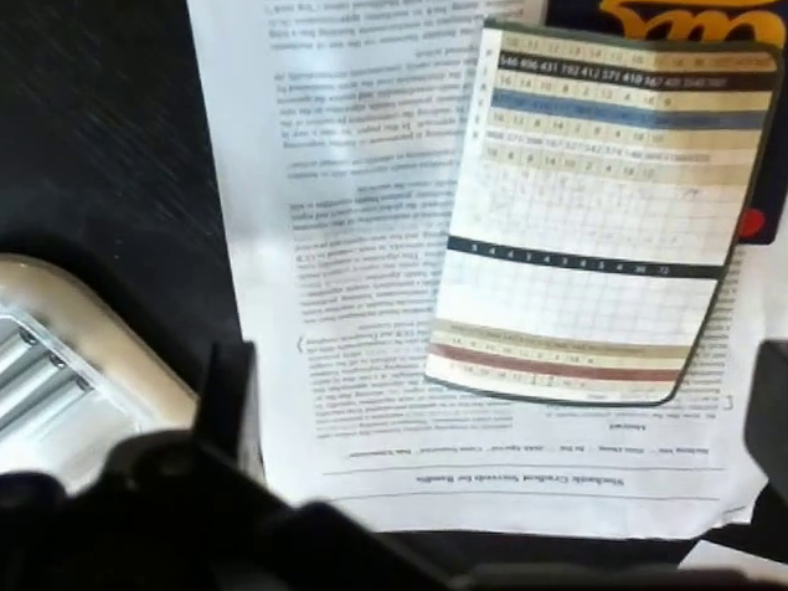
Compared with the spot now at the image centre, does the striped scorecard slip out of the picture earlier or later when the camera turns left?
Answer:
earlier
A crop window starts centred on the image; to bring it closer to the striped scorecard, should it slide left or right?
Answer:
right
